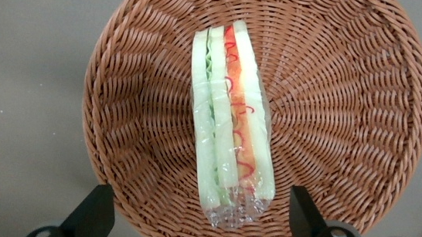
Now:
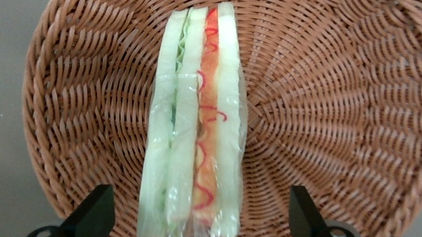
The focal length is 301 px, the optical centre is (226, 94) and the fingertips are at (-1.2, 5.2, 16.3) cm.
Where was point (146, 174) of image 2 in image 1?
[200, 158]
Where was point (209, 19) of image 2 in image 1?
[226, 35]
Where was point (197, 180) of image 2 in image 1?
[239, 158]
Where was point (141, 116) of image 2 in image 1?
[174, 121]
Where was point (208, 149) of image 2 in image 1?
[244, 134]
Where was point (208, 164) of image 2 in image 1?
[246, 145]
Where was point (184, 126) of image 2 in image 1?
[223, 119]
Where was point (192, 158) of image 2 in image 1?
[232, 143]
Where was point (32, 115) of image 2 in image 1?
[91, 127]
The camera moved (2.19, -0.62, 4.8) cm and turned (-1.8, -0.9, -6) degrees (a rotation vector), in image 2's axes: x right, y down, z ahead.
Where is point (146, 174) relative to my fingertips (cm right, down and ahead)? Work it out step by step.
In image 1: (200, 158)
Lens distortion: small
With the camera's turn undone = (200, 158) rotated by (1.8, 0.9, 6) degrees = (199, 145)
Disparity in x = 199 - 146 = 53 px
Pixels from centre = 199 - 226 = -27 px
Depth = (focal length * move right - pixels from centre * move ahead) / disparity = (301 * 2.19 - (-27) * 4.8) / 53 = (659.19 - (-129.6)) / 53 = 788.79 / 53 = 14.9 cm
Right of the camera = (x - centre x) * depth / focal length = (146 - 226) * 14.9 / 301 = -4.0 cm
Down from the camera = (y - centre y) * depth / focal length = (174 - 94) * 14.9 / 301 = 4.0 cm
From the fingertips = (right, down, depth) - fingertips = (-4.0, 4.0, 14.9) - (-1.2, 5.2, 16.3) = (-2.8, -1.2, -1.4) cm
Between the fingers? maybe
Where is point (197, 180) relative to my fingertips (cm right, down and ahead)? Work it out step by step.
In image 1: (239, 158)
Lens distortion: small
With the camera's turn undone = (239, 158) rotated by (1.8, 0.9, 6) degrees = (237, 149)
Disparity in x = 237 - 197 = 40 px
Pixels from centre = 237 - 226 = 11 px
Depth = (focal length * move right - pixels from centre * move ahead) / disparity = (301 * 2.19 - 11 * 4.8) / 40 = (659.19 - 52.8) / 40 = 606.39 / 40 = 15.2 cm
Right of the camera = (x - centre x) * depth / focal length = (197 - 226) * 15.2 / 301 = -1.5 cm
Down from the camera = (y - centre y) * depth / focal length = (180 - 94) * 15.2 / 301 = 4.3 cm
From the fingertips = (right, down, depth) - fingertips = (-1.5, 4.3, 15.2) - (-1.2, 5.2, 16.3) = (-0.3, -0.9, -1.1) cm
Between the fingers? maybe
